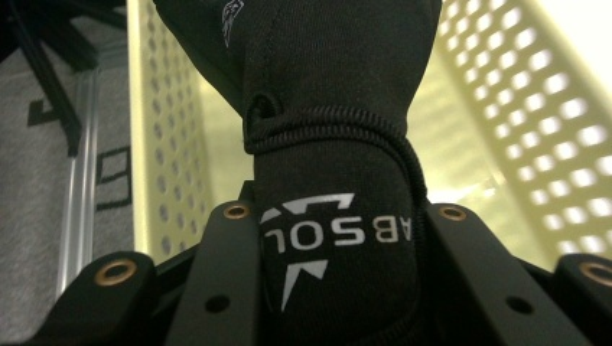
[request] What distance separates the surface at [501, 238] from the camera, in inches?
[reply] Approx. 7.5 in
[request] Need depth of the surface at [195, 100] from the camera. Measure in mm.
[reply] Approx. 233 mm
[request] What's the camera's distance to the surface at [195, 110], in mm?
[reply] Approx. 228 mm
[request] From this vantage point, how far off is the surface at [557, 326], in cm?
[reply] Approx. 4.9 cm
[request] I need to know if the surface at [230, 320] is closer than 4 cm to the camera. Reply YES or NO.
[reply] NO
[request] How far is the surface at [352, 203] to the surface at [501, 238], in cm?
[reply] Approx. 16.9 cm
